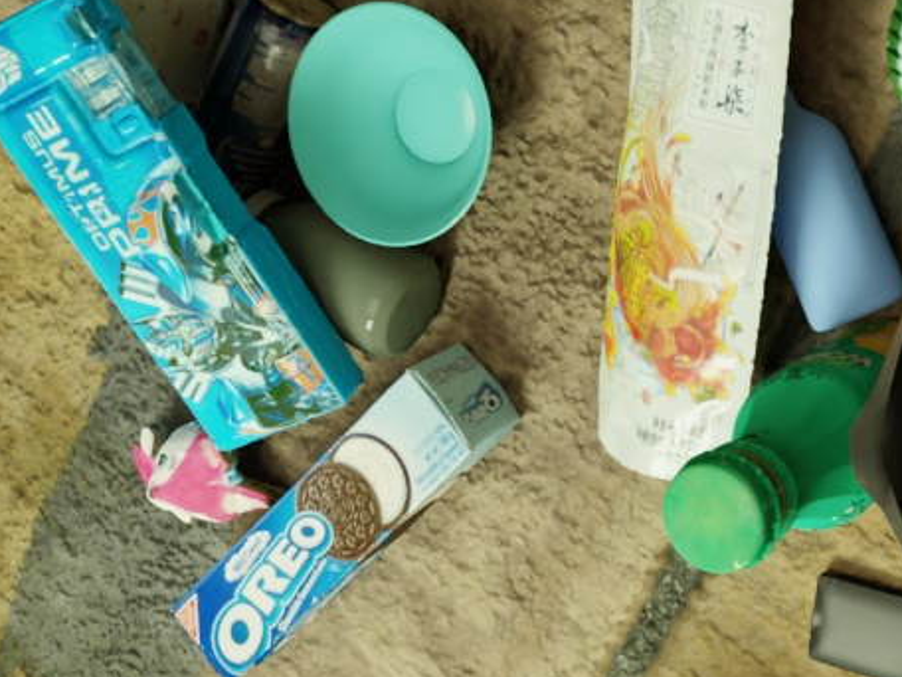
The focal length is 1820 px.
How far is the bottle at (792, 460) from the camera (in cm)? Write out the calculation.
Opposite edges: (892, 319), (692, 567)
Real size ~ 13.3 cm
Size in pixels = sqrt((892 - 692)**2 + (567 - 319)**2) = 319 px
Depth = focal length * real size / size in pixels = 1820 * 13.3 / 319 = 75.9 cm
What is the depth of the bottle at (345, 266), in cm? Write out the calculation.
Opposite edges: (246, 201), (444, 291)
Real size ~ 11.4 cm
Size in pixels = sqrt((444 - 246)**2 + (291 - 201)**2) = 217 px
Depth = focal length * real size / size in pixels = 1820 * 11.4 / 217 = 95.6 cm
